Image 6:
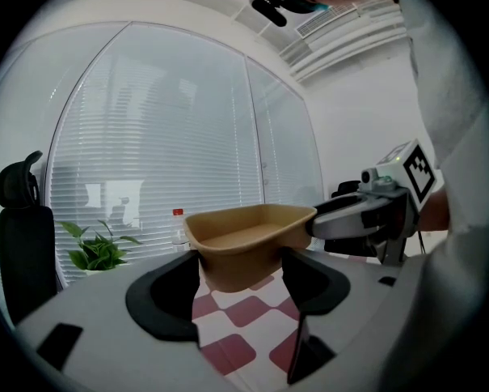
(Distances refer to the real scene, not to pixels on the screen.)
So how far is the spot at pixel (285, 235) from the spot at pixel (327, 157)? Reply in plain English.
It comes to 1.82 m.
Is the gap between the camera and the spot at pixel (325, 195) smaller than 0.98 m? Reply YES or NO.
NO
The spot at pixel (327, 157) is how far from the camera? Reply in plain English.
1.43 m or so.
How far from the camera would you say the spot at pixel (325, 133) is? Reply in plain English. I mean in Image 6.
Close to 1.42 m.
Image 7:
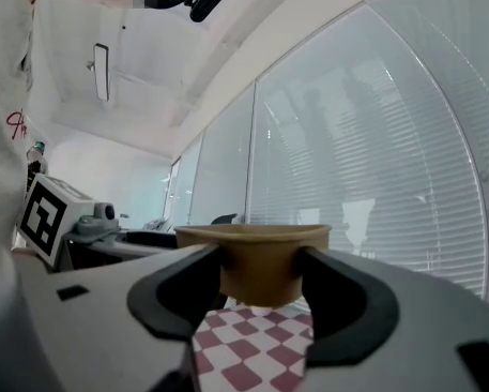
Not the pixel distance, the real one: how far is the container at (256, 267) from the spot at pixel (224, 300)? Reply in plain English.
They're about 0.74 m apart.
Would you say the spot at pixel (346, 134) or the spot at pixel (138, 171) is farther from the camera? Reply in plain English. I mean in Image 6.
The farther one is the spot at pixel (346, 134).
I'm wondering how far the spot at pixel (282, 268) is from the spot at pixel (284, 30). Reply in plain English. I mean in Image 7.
Best guess: 1.80 m.
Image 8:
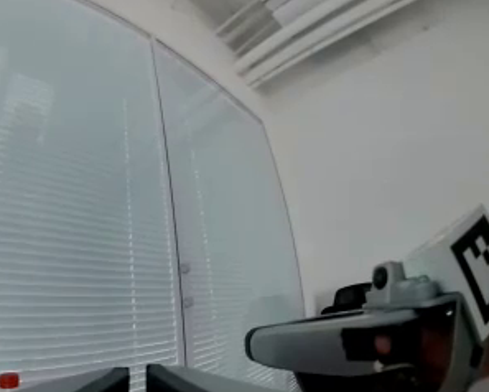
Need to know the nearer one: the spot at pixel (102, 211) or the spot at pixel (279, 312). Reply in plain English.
The spot at pixel (102, 211) is in front.
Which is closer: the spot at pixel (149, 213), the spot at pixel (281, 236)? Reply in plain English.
The spot at pixel (149, 213) is in front.
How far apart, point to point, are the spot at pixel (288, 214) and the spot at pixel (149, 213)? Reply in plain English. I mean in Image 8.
Around 1.24 m, point to point.
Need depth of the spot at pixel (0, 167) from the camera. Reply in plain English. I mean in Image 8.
Looks like 0.38 m.
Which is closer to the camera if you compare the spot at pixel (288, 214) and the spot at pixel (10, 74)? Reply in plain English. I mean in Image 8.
The spot at pixel (10, 74) sits closer.
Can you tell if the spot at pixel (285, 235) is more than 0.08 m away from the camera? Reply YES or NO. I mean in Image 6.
YES
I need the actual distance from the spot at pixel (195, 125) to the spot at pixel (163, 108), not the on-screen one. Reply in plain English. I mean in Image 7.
I get 1.24 m.
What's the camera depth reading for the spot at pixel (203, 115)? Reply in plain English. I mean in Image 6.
The depth is 0.56 m.
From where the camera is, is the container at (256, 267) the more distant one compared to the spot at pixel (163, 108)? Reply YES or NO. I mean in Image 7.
NO
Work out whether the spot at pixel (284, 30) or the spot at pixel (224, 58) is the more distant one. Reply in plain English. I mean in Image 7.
I'd go with the spot at pixel (224, 58).
